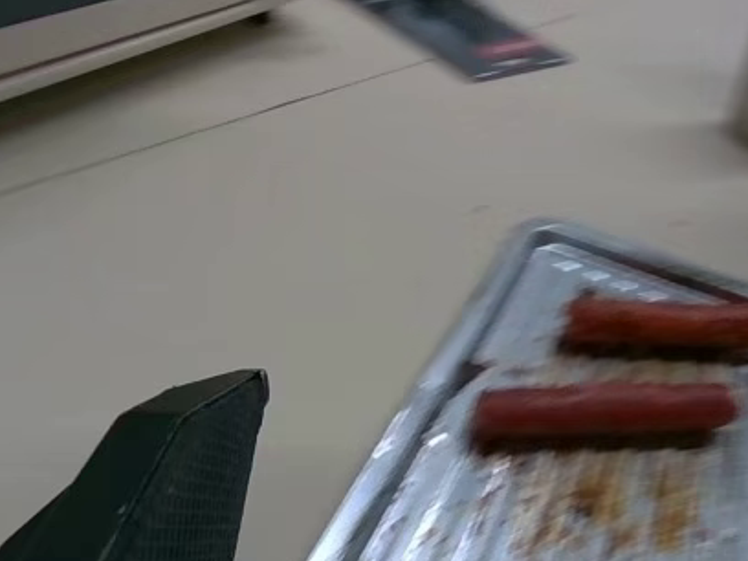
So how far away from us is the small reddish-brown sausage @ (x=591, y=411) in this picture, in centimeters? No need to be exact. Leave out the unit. 24
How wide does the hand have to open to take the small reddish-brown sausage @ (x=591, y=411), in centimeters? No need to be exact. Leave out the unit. 2
